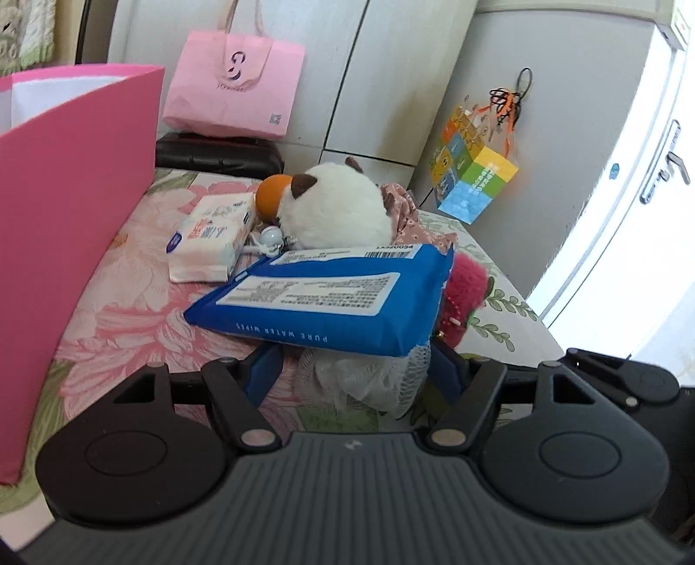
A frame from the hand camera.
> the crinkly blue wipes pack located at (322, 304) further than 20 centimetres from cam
No
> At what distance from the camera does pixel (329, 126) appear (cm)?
91 centimetres
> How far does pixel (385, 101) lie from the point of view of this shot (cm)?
90 centimetres
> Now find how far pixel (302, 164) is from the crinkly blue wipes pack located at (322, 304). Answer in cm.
90 centimetres
